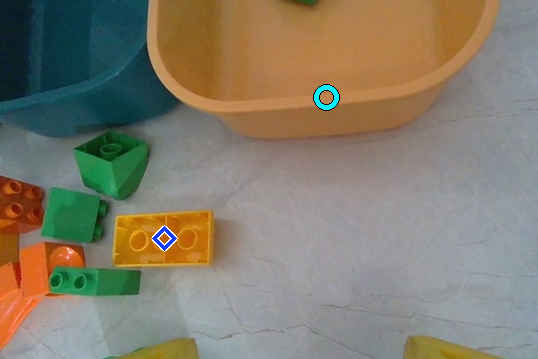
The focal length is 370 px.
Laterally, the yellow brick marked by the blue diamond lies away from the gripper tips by eight centimetres to the left.
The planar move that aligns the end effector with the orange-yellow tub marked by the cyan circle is one centimetre to the right and five centimetres up.
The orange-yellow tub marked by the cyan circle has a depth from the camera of sixteen centimetres.
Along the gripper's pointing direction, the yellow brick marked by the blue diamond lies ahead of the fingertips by twelve centimetres.
